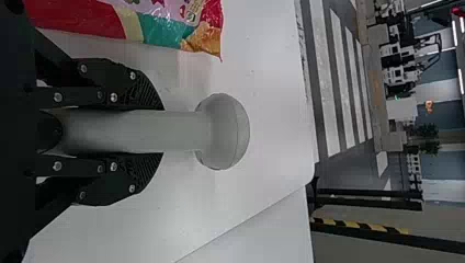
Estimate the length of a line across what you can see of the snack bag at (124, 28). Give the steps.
Physical size ≈ 14.2 cm
Endpoints: (53, 28), (220, 28)
Apparent size = 220 - 53 = 167 px
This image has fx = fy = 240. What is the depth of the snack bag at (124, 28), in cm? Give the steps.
Distance from the camera = focal length · physical size / apparent size = 240 · 14.2 / 167 = 20.4 cm
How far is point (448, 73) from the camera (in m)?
11.44
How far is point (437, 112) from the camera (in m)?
11.71
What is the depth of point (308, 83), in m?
2.67
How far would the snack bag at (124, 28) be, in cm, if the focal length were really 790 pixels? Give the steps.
Distance from the camera = focal length · physical size / apparent size = 790 · 14.2 / 167 = 67.2 cm
